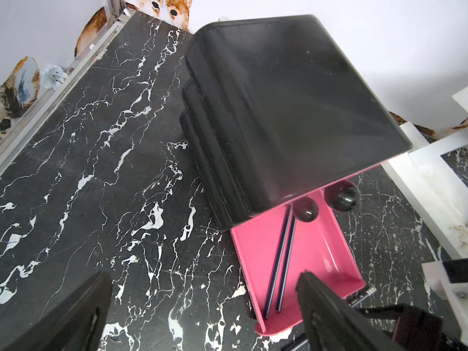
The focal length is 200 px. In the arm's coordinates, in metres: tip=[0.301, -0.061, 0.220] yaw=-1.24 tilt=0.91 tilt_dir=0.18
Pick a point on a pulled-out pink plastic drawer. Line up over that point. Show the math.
Pulled-out pink plastic drawer: pixel (322, 249)
Where the gripper would land: (178, 273)
Offset right in the picture: about 0.232 m
Offset up in the picture: about 0.032 m
Picture right, in the arm's axes = (cos(yaw), sin(yaw)) = (cos(-1.24), sin(-1.24)) = (0.325, -0.946)
Picture up, in the arm's axes = (-sin(yaw), cos(yaw)) = (0.946, 0.325)
Move = offset right * picture right + offset up * picture up = 0.232 * (0.325, -0.946) + 0.032 * (0.946, 0.325) = (0.106, -0.209) m
New position = tip + move = (0.301, -0.061) + (0.106, -0.209) = (0.407, -0.270) m
Distance to move = sqrt(0.106^2 + (-0.209)^2) = 0.234 m
Already lined up (within 0.02 m)? 0.234 >= 0.02, so no
